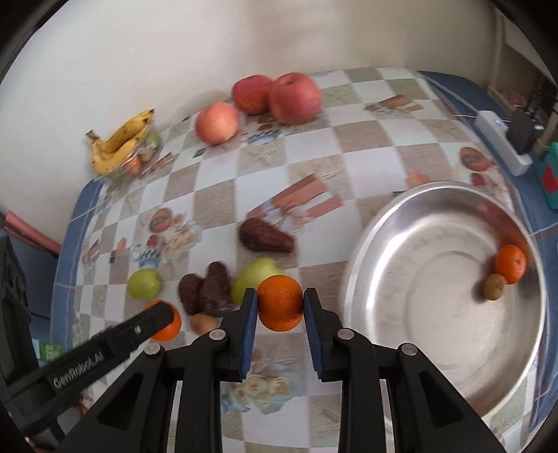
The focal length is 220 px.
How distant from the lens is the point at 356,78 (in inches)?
11.34

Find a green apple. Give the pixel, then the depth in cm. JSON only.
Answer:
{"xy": [252, 276], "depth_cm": 17.8}

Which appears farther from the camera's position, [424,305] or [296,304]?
[424,305]

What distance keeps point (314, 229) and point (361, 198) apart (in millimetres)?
60

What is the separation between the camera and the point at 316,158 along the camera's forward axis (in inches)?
9.36

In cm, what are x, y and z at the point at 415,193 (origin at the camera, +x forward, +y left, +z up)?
(16.1, -12.3, 4.1)

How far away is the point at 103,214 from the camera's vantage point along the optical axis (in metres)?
0.376

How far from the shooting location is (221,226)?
0.812ft

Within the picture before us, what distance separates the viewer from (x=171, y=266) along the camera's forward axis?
25.2cm

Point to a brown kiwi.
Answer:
[494,286]

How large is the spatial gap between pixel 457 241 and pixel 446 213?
1.22 inches

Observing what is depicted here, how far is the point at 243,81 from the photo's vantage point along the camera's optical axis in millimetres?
280

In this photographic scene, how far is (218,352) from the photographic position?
0.072 m

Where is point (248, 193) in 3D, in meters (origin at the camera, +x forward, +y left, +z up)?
(0.250, 0.035, 0.055)

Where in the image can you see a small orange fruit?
(511, 262)

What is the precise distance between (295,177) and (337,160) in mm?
53

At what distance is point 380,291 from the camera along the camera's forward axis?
0.562 feet

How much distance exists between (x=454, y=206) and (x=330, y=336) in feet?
0.622

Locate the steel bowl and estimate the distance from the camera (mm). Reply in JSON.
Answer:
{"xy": [412, 244], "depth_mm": 176}

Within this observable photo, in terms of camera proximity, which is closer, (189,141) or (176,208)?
(176,208)

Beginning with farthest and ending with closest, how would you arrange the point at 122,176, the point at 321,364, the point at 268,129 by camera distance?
the point at 122,176 → the point at 268,129 → the point at 321,364
